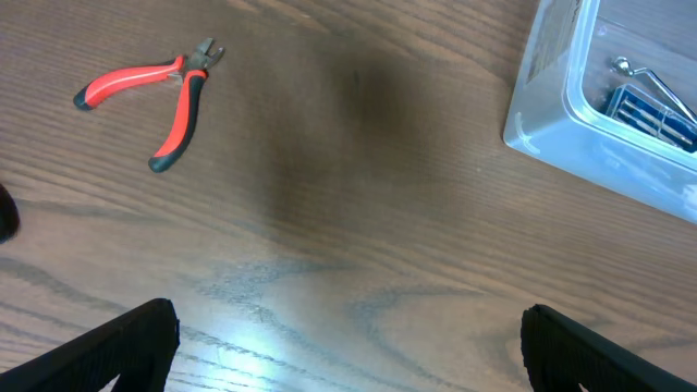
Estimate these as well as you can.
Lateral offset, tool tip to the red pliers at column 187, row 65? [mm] Approximately 126 millimeters to the left.
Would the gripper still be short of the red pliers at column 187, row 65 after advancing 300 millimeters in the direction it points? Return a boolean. False
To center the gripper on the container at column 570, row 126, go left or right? Should be right.
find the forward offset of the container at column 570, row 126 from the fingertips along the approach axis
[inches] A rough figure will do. Still 6 inches.
